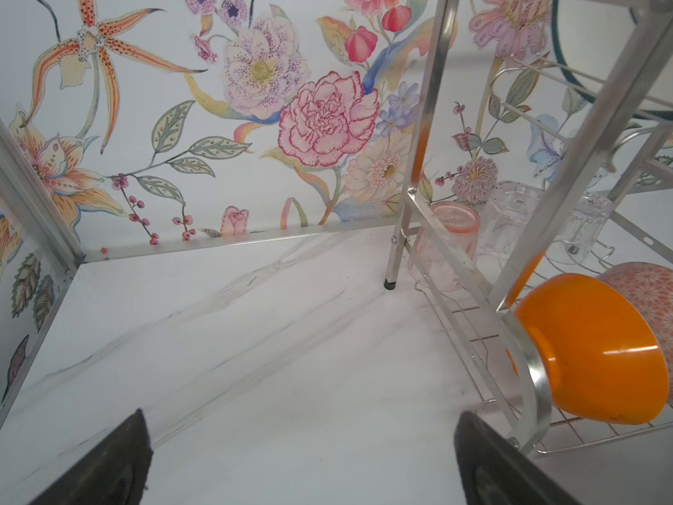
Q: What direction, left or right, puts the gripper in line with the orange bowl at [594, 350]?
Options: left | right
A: right
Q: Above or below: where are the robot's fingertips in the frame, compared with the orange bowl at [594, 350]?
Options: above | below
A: below
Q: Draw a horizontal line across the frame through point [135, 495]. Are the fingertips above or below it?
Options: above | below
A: above
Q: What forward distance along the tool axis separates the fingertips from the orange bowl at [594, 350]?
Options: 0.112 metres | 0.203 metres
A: 0.112 metres
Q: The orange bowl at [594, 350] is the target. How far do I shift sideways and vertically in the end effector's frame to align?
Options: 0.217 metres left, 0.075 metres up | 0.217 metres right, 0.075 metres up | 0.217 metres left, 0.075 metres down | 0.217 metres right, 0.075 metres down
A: 0.217 metres right, 0.075 metres down
